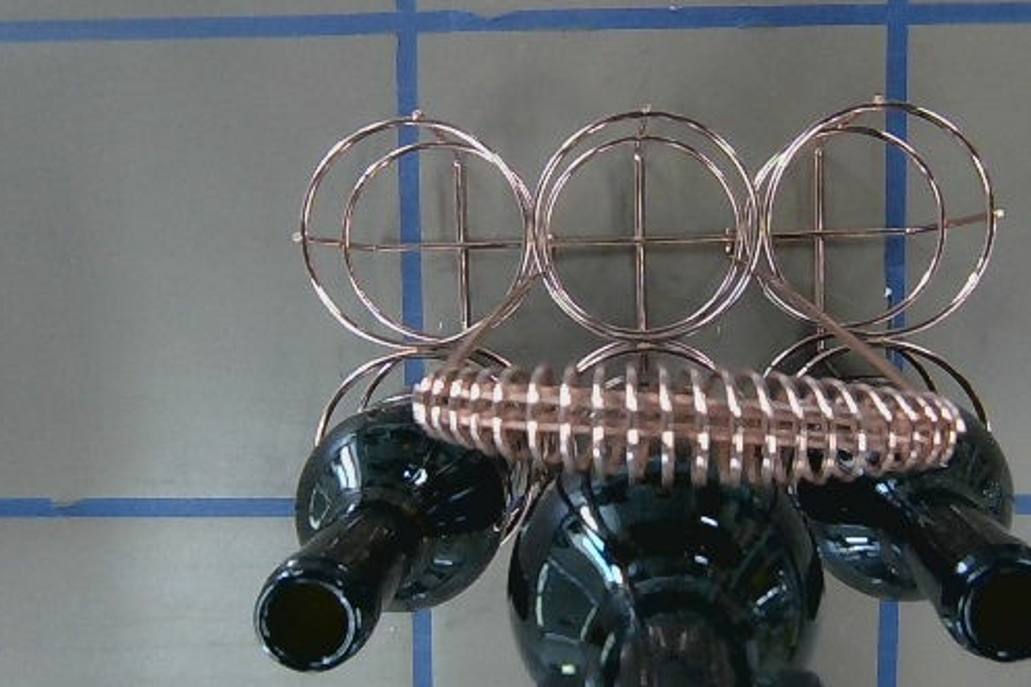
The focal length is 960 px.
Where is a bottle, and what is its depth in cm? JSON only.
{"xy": [401, 511], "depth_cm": 28.5}
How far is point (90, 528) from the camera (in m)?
0.49
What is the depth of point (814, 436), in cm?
15.7
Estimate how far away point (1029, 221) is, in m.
0.47
